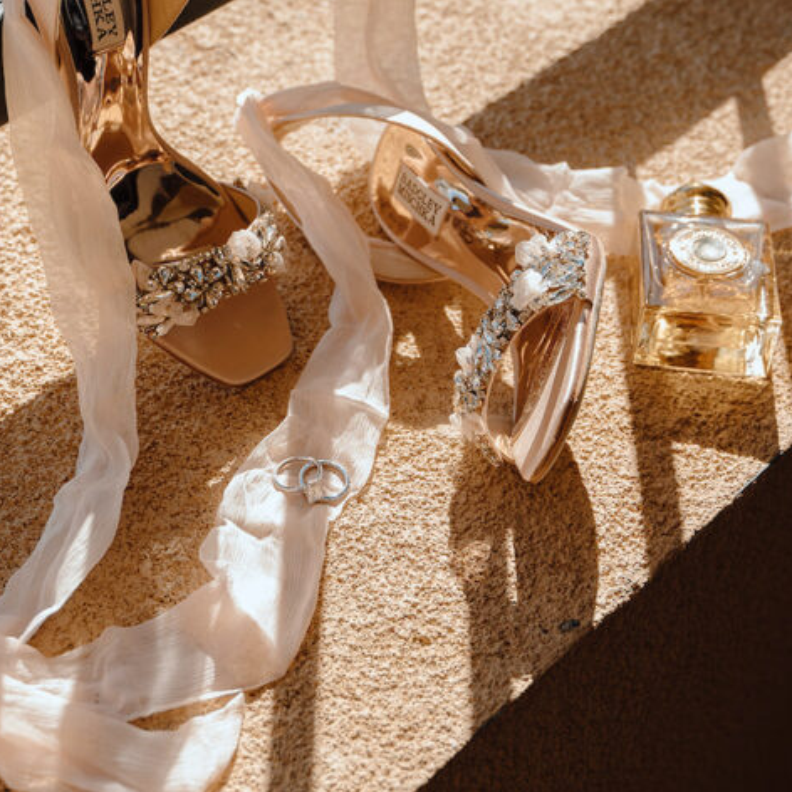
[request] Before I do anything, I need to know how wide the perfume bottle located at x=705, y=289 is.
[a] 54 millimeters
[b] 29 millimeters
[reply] a
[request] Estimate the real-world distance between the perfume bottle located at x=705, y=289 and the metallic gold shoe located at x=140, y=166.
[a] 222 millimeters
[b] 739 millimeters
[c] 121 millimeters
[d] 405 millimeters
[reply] a
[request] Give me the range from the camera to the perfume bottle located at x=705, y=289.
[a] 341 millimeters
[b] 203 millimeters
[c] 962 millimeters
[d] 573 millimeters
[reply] c
